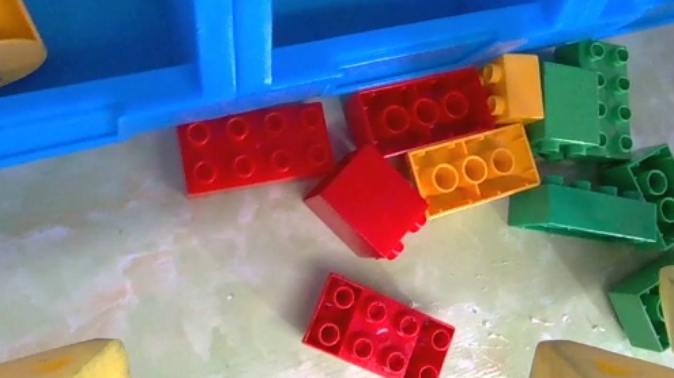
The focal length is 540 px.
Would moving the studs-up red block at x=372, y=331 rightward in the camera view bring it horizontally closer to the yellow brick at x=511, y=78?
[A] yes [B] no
A

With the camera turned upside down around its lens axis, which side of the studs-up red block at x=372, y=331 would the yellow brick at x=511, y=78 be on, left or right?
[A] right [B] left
B

